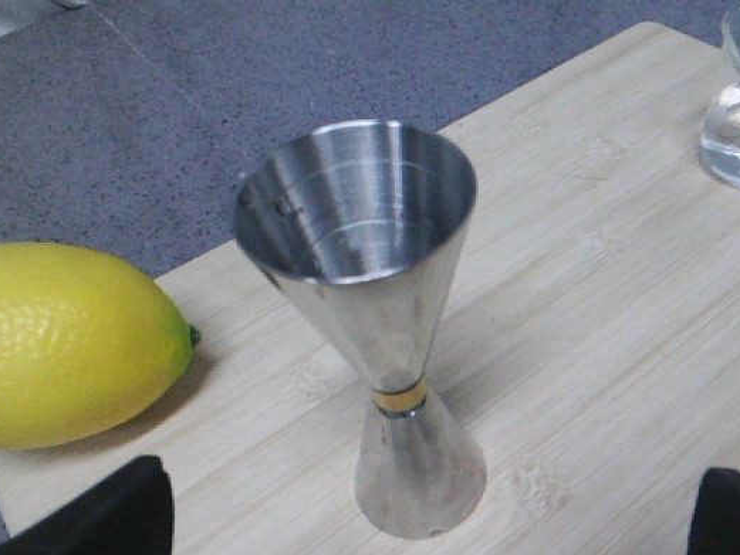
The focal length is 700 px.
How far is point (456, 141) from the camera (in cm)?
33.6
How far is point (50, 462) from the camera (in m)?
0.23
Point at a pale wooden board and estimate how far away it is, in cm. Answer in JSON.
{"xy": [622, 371], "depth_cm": 23.9}
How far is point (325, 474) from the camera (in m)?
0.22
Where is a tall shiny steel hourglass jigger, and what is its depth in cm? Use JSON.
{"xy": [377, 318], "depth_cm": 13.3}
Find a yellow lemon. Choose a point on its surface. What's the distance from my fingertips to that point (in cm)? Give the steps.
Where the fingertips would meet: pixel (435, 511), depth: about 11.6 cm
Yellow lemon: pixel (70, 342), depth: about 20.2 cm
Ahead = object depth - fingertip depth = 20.2 - 11.6 = 8.6 cm
Right of the fingertips: about -10.5 cm
Down from the fingertips: about -2.4 cm
Straight-line distance = sqrt(ahead^2 + right^2 + down^2) = sqrt(8.6^2 + (-10.5)^2 + (-2.4)^2) = 13.8 cm
